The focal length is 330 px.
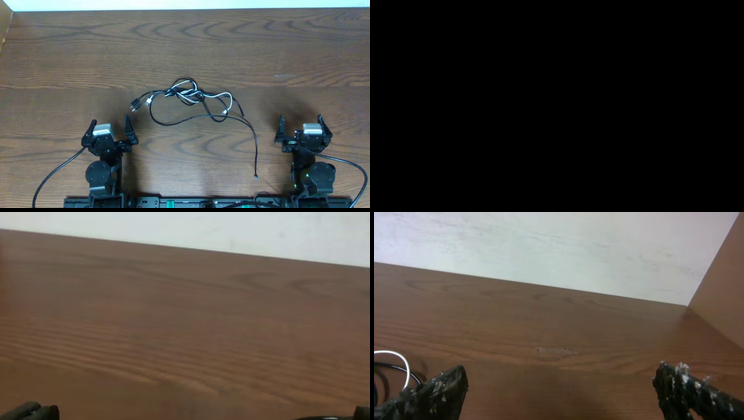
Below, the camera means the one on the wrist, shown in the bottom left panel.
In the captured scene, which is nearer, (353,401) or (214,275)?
(353,401)

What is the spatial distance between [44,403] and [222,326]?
0.699 feet

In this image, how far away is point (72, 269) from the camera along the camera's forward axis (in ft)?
1.77

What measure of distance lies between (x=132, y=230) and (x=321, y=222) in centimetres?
34.1

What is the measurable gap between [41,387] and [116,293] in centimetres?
18.7

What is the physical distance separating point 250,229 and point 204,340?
274mm

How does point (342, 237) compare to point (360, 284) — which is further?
point (342, 237)

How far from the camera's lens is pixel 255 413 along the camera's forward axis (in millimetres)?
300

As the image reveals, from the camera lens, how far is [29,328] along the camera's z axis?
0.41 metres

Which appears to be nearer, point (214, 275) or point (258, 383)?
point (258, 383)

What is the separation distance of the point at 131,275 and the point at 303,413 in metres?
0.33

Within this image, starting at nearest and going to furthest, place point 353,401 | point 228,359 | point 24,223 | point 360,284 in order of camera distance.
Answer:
1. point 353,401
2. point 228,359
3. point 360,284
4. point 24,223

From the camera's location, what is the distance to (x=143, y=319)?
42.3 centimetres

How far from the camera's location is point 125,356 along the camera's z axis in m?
0.36

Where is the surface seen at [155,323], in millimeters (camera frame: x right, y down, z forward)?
(-36, 9, 417)

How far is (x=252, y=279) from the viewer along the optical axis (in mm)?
519

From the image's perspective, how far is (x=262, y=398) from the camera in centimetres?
31.5

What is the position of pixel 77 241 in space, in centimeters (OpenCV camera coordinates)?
(-20.6, -14.5, 64.3)

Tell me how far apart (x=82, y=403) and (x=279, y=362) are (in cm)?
20.5

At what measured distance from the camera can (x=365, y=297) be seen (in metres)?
0.47

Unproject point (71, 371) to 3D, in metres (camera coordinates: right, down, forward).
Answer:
(-0.115, 0.057, 0.346)

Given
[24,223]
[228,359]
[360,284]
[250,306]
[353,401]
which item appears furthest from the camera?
[24,223]

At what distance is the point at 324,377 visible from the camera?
33.8cm
